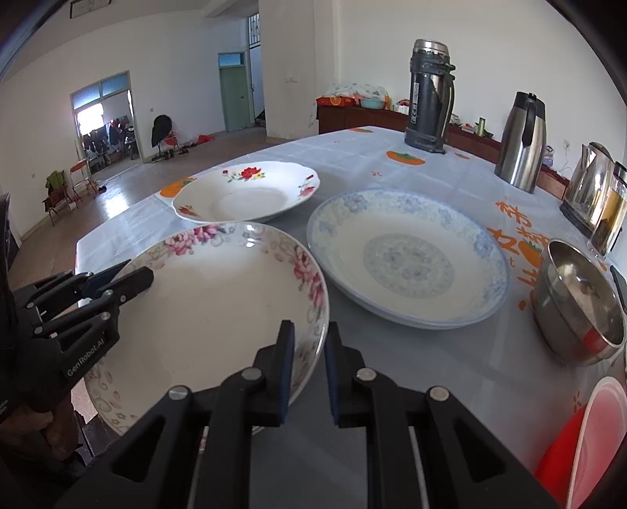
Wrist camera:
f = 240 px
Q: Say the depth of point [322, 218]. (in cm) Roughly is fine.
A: 20 cm.
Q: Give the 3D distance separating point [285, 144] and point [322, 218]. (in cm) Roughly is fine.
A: Around 42 cm.
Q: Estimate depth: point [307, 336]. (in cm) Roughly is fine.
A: About 12 cm from the camera.
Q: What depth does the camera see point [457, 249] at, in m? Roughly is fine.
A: 0.20 m from the camera.
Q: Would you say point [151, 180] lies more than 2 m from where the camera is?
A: Yep
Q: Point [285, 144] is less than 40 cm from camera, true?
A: Nope
